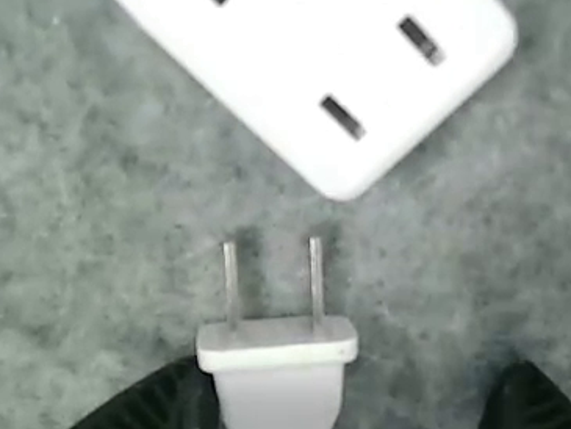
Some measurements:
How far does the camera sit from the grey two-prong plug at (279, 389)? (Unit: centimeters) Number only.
10.7
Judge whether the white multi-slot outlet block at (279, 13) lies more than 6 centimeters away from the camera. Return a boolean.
True
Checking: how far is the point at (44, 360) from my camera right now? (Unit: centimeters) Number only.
11.3
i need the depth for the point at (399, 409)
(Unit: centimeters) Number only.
12.0
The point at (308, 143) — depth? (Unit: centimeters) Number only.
8.5
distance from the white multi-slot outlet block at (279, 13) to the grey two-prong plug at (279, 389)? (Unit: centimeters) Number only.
5.6
